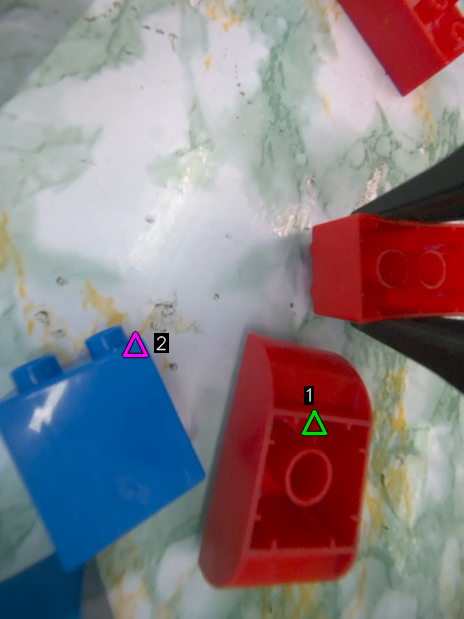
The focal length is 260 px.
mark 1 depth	8.3 centimetres.
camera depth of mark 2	6.4 centimetres.
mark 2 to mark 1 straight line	5.4 centimetres.
